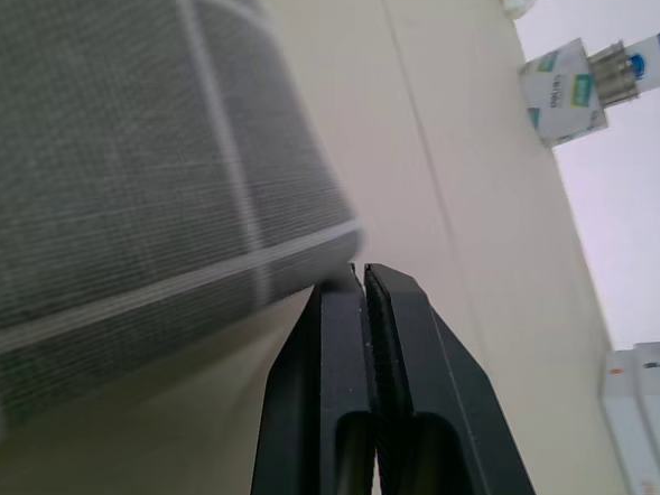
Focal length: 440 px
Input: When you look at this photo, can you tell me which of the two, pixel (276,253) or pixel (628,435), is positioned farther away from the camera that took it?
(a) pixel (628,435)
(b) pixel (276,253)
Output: a
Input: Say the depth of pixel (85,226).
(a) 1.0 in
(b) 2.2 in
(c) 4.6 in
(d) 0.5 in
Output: b
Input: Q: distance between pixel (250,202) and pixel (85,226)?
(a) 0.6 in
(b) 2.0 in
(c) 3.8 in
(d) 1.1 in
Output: d
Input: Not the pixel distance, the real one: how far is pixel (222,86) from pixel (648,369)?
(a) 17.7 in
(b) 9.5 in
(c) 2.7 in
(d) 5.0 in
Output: a
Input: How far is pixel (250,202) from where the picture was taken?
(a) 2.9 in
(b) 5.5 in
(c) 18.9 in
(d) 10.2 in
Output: a
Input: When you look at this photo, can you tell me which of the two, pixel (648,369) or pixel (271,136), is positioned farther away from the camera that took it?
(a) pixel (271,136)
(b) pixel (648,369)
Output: b
